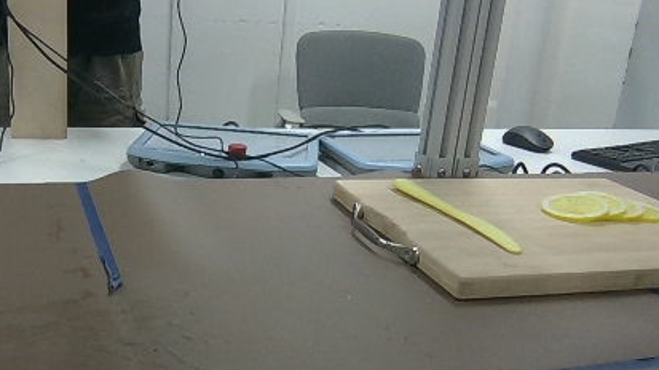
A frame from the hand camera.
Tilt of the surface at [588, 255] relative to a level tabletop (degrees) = 1
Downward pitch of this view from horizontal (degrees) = 17
